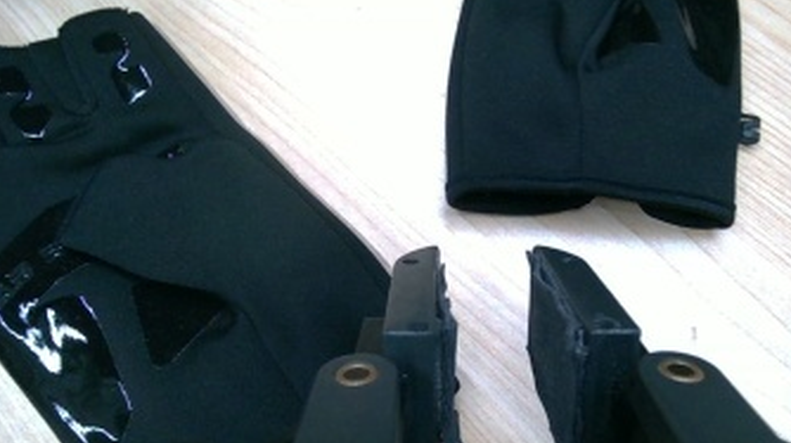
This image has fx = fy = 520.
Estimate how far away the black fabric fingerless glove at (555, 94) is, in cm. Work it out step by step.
True size: about 9.7 cm
Opposite edges: (448, 92), (739, 99)
Apparent size = sqrt((739 - 448)^2 + (99 - 92)^2) = 291 px
Distance from the camera = focal length * true size / apparent size = 520 * 9.7 / 291 = 17.3 cm
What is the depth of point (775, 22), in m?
0.198
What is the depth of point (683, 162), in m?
0.159
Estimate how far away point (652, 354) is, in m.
0.074
